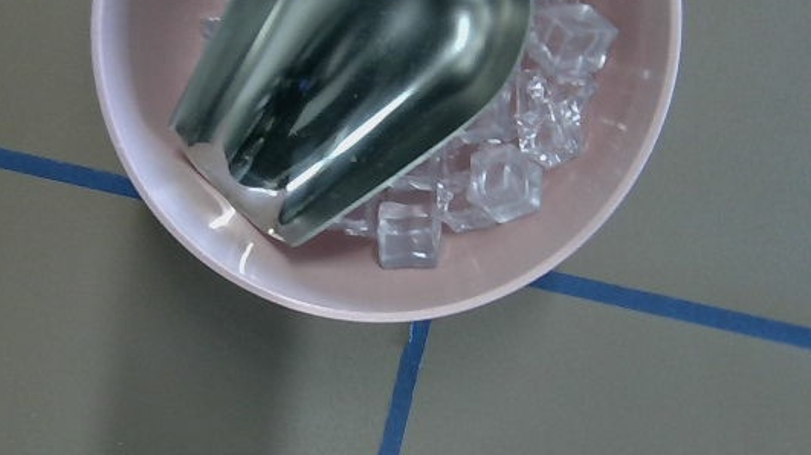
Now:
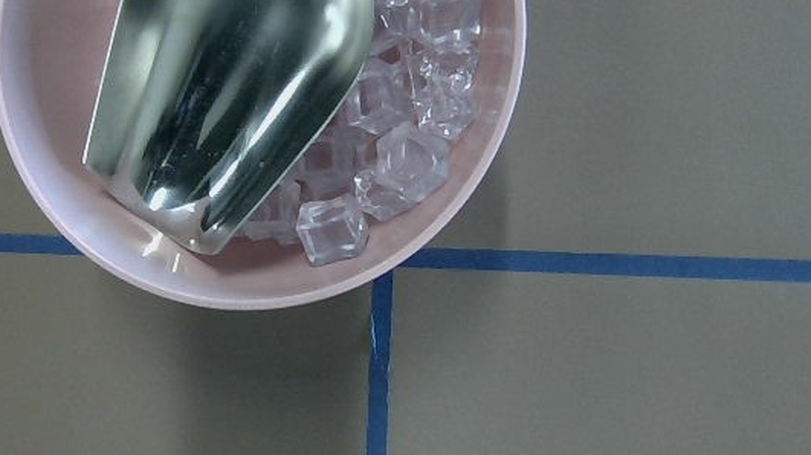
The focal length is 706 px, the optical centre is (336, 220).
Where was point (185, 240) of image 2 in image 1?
[262, 224]
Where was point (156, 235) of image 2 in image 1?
[228, 210]
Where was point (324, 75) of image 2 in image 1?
[450, 89]
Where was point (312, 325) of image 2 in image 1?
hidden
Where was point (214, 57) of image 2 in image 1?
[334, 42]
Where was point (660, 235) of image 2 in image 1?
[708, 286]
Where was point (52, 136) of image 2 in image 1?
[138, 87]
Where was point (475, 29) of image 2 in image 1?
[598, 60]
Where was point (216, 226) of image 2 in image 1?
[294, 215]
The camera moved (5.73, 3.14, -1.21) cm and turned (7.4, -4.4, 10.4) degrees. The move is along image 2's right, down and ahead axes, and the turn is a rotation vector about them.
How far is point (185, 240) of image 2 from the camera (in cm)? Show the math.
Match in image 1: (262, 224)
Lens distortion: small
Corrected for the turn = (262, 224) rotated by (-7.4, 4.4, -10.4) degrees = (326, 324)
Shift in x = 326 - 185 = 141 px
Pixels from centre = 326 - 336 = -10 px
Depth = (focal length * move right - pixels from centre * move ahead) / shift = (706 * 5.73 - (-10) * (-1.21)) / 141 = (4045.38 - 12.1) / 141 = 4033.28 / 141 = 28.6 cm
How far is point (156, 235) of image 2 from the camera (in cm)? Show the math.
Match in image 1: (228, 210)
Lens distortion: small
Corrected for the turn = (228, 210) rotated by (-7.4, 4.4, -10.4) degrees = (290, 316)
Shift in x = 290 - 156 = 134 px
Pixels from centre = 290 - 336 = -46 px
Depth = (focal length * move right - pixels from centre * move ahead) / shift = (706 * 5.73 - (-46) * (-1.21)) / 134 = (4045.38 - 55.66) / 134 = 3989.72 / 134 = 29.8 cm
